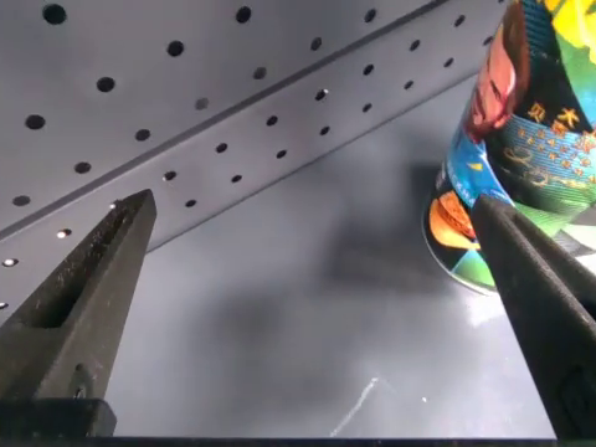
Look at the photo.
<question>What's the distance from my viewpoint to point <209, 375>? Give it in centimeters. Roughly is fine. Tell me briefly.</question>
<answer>17 centimetres or so.</answer>
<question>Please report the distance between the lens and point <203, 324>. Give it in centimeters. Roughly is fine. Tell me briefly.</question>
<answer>Maybe 18 centimetres.</answer>
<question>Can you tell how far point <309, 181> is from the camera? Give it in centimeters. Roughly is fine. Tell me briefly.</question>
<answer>Its depth is about 20 centimetres.</answer>
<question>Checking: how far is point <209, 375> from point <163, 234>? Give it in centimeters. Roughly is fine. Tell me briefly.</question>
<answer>roughly 7 centimetres</answer>
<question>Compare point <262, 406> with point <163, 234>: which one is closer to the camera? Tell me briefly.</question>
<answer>point <262, 406></answer>
